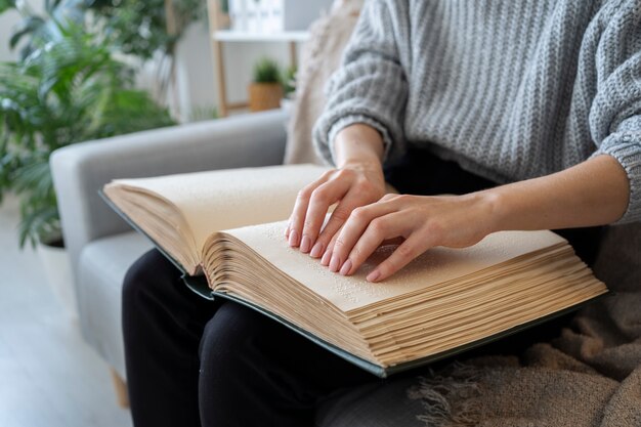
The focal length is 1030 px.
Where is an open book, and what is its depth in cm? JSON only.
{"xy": [353, 304], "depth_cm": 96.7}
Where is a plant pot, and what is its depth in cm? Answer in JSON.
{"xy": [59, 276], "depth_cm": 193.5}
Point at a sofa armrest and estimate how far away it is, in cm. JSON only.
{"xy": [153, 162], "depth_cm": 161.0}
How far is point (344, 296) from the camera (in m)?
0.980
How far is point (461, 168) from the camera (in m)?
1.321
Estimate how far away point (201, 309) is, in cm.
123.2
